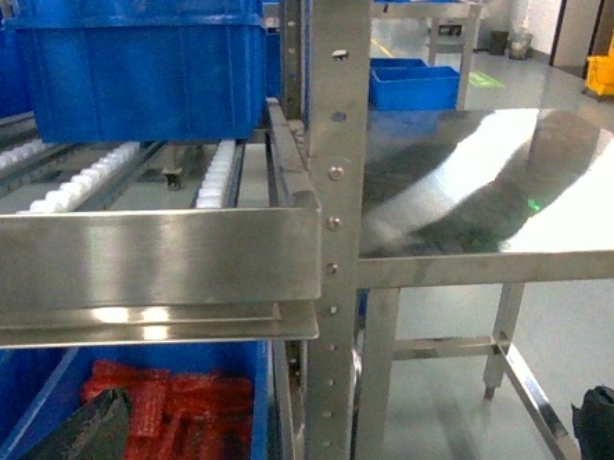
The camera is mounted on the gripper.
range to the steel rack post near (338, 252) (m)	0.532
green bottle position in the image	Not found.
